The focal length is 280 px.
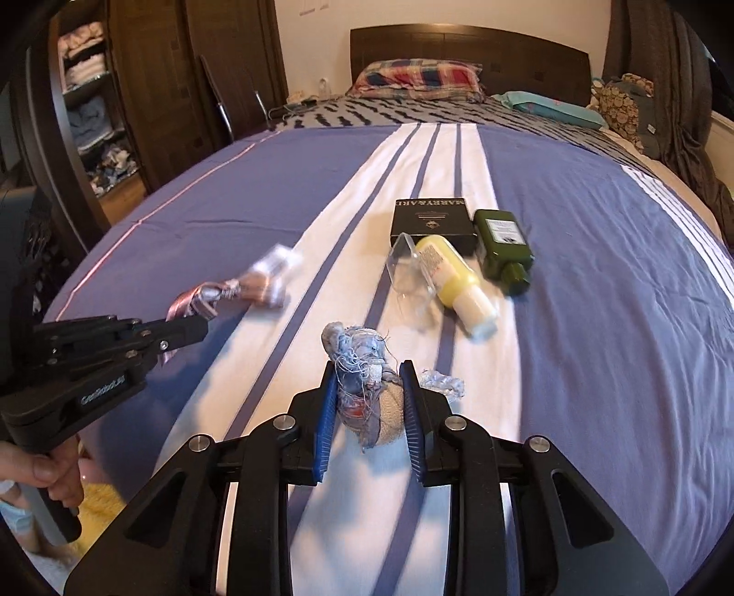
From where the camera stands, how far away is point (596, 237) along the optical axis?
23.5 centimetres

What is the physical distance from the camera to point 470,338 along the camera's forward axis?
17.1 cm

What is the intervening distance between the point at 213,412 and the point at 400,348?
12.8cm

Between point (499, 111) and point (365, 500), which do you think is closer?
point (365, 500)

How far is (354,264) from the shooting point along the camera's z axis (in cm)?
23.8

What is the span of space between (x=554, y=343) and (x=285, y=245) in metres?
0.250

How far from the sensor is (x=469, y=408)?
137 mm

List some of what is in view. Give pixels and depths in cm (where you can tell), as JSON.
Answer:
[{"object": "headboard", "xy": [527, 51]}, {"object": "bed", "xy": [596, 366], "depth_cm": 13.5}]

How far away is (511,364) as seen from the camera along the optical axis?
151 millimetres

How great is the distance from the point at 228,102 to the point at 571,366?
1733 millimetres

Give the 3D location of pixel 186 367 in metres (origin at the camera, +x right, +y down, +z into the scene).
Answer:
(-0.134, 0.049, 0.176)

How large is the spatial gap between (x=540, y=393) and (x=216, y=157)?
2.713 ft

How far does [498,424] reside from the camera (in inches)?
4.98

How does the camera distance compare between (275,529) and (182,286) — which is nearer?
(275,529)

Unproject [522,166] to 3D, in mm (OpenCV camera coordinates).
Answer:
(260, -226, 381)

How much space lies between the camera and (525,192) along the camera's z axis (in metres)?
0.311

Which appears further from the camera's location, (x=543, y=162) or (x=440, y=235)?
(x=543, y=162)

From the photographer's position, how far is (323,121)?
81.8cm
